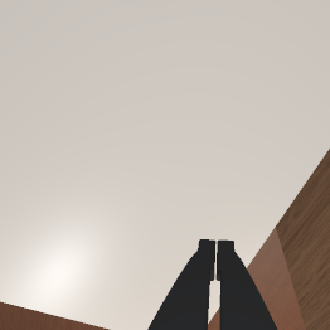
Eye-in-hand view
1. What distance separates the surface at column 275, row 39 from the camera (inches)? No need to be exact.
Roughly 10 in.
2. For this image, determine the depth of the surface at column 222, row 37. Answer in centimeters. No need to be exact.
Around 26 cm.
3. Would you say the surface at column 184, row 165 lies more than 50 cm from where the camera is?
No.
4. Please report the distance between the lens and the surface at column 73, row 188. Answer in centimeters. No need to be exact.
About 35 cm.
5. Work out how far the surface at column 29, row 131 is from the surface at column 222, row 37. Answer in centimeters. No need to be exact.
That's roughly 21 cm.
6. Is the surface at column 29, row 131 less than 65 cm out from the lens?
Yes.
